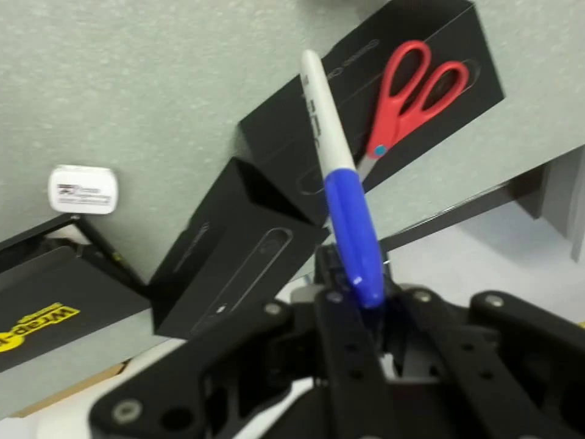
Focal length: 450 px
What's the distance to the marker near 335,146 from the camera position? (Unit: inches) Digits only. 6.5
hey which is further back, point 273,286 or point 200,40 point 273,286
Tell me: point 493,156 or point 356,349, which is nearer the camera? point 356,349
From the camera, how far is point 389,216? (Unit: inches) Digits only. 23.6
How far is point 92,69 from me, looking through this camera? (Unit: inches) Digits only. 14.2
